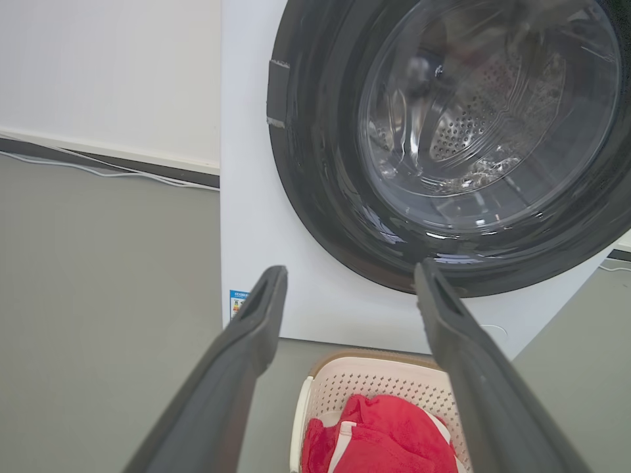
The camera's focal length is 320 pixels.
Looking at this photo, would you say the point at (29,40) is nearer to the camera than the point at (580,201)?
no
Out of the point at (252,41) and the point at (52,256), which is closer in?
the point at (252,41)
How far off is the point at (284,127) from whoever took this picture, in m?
about 0.357 m
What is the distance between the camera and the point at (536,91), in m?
about 0.367 m
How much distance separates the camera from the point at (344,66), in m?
about 0.329 m
